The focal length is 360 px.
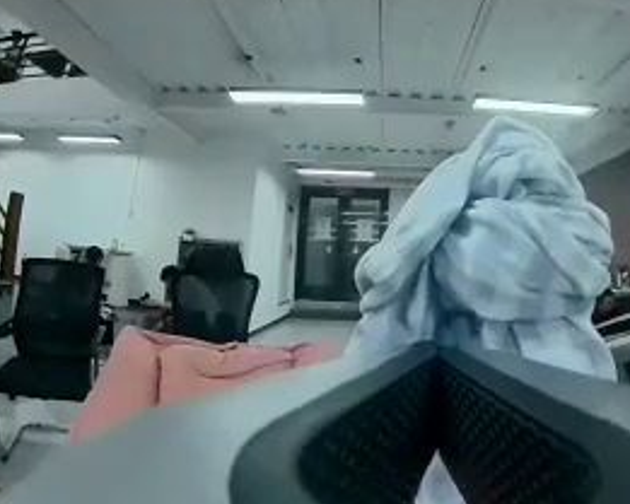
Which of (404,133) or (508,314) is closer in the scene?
(508,314)

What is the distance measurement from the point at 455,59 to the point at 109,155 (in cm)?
508.1

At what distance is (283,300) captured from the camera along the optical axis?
5.521 m

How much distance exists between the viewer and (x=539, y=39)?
2255 mm

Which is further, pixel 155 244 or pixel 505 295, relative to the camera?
pixel 155 244

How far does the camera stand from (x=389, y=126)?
14.602 ft

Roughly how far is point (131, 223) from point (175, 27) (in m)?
3.151

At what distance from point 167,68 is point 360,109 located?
2169 millimetres

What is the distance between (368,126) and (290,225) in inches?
72.32

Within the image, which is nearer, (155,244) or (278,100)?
(278,100)

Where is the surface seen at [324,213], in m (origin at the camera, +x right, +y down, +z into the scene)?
(0.128, -0.549, 5.352)

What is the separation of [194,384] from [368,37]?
2826mm

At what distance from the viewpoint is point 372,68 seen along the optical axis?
324.4 centimetres

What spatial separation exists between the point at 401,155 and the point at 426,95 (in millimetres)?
1385

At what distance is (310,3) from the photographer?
2.394m

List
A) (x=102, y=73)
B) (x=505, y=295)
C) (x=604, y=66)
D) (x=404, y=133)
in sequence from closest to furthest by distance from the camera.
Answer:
(x=505, y=295), (x=604, y=66), (x=102, y=73), (x=404, y=133)

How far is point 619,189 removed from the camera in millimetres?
3674

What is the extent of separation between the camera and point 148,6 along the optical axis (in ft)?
8.651

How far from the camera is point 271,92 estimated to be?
122.74 inches

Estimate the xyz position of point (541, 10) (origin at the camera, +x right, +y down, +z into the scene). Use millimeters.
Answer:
(1578, -1759, 1921)

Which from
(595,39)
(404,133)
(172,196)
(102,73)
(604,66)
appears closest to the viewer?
(595,39)

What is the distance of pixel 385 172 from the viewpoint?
5045 millimetres

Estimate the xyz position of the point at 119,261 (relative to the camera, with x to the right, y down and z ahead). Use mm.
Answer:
(-2712, 201, 5205)
